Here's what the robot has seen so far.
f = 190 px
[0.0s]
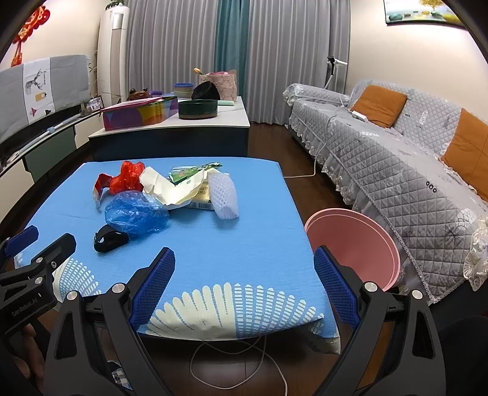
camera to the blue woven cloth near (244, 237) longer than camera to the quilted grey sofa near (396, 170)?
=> no
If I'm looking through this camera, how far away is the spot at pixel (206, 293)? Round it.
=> 22 centimetres
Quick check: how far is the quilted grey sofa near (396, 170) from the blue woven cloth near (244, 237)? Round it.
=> 59 centimetres
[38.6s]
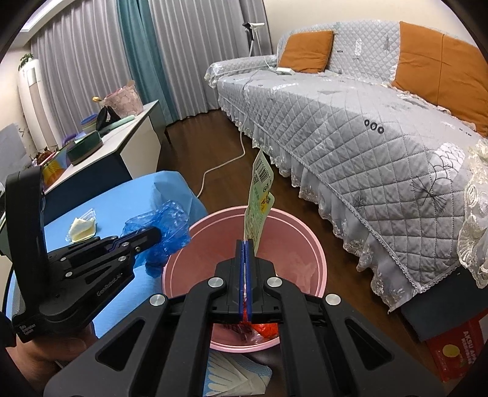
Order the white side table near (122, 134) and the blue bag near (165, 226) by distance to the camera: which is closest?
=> the blue bag
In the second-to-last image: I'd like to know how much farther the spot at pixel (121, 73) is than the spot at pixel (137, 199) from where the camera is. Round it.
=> 115 centimetres
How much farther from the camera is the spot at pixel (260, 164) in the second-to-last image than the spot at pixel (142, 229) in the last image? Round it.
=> 37 centimetres
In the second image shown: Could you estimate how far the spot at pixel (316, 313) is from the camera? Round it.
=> 6 centimetres
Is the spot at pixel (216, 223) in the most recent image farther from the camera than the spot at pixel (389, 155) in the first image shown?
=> no
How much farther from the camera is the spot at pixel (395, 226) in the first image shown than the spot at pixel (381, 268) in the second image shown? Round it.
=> 15 centimetres
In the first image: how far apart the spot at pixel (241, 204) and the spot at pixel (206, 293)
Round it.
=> 20 centimetres
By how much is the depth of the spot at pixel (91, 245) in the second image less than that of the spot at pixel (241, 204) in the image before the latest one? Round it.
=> 24 centimetres
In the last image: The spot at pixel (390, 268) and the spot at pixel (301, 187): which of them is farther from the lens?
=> the spot at pixel (301, 187)
